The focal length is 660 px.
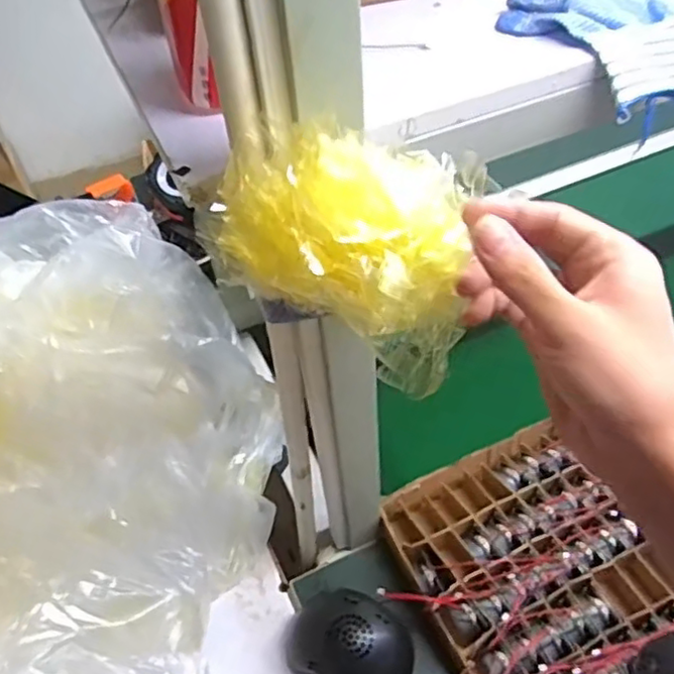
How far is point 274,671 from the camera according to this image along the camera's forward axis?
67.3 cm

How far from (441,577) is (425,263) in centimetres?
47.5

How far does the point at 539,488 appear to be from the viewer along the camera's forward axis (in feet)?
2.469

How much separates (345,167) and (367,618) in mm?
496

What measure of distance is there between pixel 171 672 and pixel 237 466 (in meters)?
0.269

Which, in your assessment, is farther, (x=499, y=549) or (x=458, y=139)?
(x=499, y=549)

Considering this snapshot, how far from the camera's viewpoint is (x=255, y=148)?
35.7cm

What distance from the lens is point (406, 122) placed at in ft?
1.432

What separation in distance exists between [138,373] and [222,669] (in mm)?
360

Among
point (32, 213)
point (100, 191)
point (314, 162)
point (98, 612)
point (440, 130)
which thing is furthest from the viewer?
point (100, 191)

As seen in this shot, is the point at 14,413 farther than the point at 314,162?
Yes

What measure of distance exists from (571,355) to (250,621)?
1.865ft

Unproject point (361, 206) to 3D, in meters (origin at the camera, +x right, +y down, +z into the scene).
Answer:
(0.012, -0.063, 0.322)

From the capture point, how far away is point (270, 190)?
0.332 m

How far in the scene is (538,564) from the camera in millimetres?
692

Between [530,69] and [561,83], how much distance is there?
2.4 centimetres

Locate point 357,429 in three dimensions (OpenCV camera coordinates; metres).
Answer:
(0.018, 0.082, 0.587)

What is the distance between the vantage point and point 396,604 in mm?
691

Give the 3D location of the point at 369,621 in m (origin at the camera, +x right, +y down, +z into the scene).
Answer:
(0.033, 0.285, 0.656)

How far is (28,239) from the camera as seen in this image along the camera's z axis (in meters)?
0.997

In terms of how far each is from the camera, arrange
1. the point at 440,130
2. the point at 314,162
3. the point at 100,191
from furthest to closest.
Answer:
the point at 100,191, the point at 440,130, the point at 314,162

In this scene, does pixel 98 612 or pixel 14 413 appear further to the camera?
pixel 14 413

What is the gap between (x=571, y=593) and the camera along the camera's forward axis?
2.221ft
